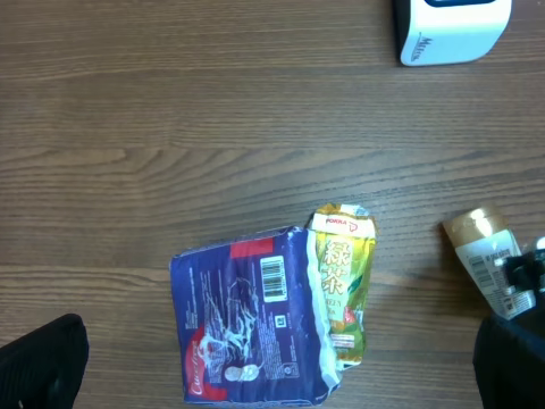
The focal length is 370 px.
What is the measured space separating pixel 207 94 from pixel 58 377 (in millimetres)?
348

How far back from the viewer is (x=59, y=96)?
1.325ft

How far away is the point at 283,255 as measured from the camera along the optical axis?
27.6 cm

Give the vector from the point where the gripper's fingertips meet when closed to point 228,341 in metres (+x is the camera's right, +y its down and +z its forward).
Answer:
(-0.033, 0.070, 0.185)

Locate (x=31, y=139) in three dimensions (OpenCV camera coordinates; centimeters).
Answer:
(-26.1, -7.1, 39.8)

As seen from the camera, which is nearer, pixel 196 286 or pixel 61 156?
pixel 196 286

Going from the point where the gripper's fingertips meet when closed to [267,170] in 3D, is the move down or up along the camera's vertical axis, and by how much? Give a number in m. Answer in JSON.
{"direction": "up", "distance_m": 0.068}

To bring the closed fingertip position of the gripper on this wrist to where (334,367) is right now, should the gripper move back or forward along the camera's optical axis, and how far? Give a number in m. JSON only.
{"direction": "forward", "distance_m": 0.181}

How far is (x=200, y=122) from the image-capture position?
1.277 ft

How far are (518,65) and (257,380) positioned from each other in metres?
0.40

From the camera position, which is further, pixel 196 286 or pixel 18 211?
pixel 18 211

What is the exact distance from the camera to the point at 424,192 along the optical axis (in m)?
0.36

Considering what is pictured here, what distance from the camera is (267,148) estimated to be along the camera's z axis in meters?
0.38

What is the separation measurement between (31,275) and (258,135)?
27.3 centimetres

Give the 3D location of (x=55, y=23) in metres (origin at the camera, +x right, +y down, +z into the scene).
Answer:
(-0.248, -0.207, 0.419)

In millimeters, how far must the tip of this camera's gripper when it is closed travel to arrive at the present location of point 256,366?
194

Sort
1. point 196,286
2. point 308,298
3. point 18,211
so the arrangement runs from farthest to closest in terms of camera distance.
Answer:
1. point 18,211
2. point 196,286
3. point 308,298

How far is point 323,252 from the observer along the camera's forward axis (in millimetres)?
320

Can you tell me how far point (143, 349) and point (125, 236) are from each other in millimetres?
112

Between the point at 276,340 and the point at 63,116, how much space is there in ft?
1.08

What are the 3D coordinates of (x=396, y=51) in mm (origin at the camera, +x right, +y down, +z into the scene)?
(132, -162, 389)

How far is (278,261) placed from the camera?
0.28 meters

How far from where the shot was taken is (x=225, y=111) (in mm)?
390

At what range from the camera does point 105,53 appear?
0.41 metres

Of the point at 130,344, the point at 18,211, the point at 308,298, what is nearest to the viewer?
the point at 308,298

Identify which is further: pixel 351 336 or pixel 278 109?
pixel 278 109

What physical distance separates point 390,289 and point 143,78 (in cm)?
33.7
